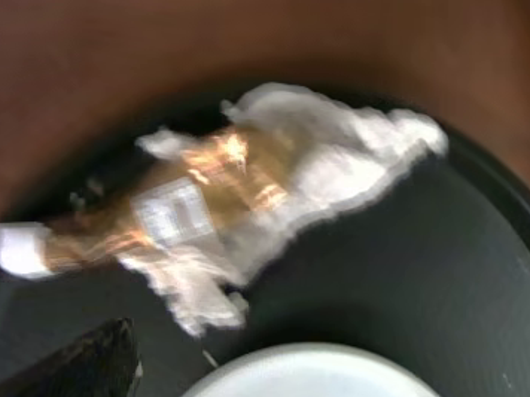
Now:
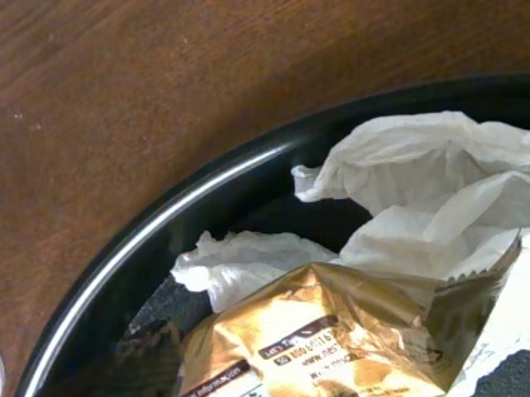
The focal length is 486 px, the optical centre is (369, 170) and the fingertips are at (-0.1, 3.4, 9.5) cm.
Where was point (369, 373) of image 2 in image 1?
[257, 183]
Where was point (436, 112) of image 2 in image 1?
[298, 85]
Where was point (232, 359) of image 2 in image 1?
[187, 175]
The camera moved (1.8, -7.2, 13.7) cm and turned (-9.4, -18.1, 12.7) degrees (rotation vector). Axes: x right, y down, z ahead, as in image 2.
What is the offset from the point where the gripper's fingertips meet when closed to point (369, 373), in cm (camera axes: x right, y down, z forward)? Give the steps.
Match in image 1: (257, 183)
Lens distortion: small
Without the rotation = (257, 183) rotated by (9.4, 18.1, -12.7) degrees = (408, 111)
Disparity in y = 111 - 373 = -262 px
Pixels from centre = 111 - 170 = -59 px
Depth = (focal length * move down - pixels from centre * move ahead) / disparity = (486 * (-7.2) - (-59) * 13.7) / (-262) = (-3499.2 - (-808.3)) / (-262) = -2690.9 / (-262) = 10.3 cm
Right of the camera = (x - centre x) * depth / focal length = (369 - 369) * 10.3 / 486 = 0.0 cm
Down from the camera = (y - centre y) * depth / focal length = (373 - 170) * 10.3 / 486 = 4.3 cm
From the fingertips = (right, down, depth) - fingertips = (0.0, 4.3, 10.3) - (-0.1, 3.4, 9.5) = (0.1, 0.9, 0.8) cm
Between the fingers? maybe
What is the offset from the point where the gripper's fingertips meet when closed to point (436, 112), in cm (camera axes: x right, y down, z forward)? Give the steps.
Match in image 1: (298, 85)
Lens distortion: small
Without the rotation = (298, 85) rotated by (9.4, 18.1, -12.7) degrees = (425, 1)
Disparity in y = 1 - 112 = -111 px
Pixels from centre = 1 - 170 = -169 px
Depth = (focal length * move down - pixels from centre * move ahead) / disparity = (486 * (-7.2) - (-169) * 13.7) / (-111) = (-3499.2 - (-2315.3)) / (-111) = -1183.9 / (-111) = 10.7 cm
Right of the camera = (x - centre x) * depth / focal length = (436 - 369) * 10.7 / 486 = 1.5 cm
Down from the camera = (y - centre y) * depth / focal length = (112 - 170) * 10.7 / 486 = -1.3 cm
From the fingertips = (right, down, depth) - fingertips = (1.5, -1.3, 10.7) - (-0.1, 3.4, 9.5) = (1.6, -4.7, 1.2) cm
Between the fingers? no
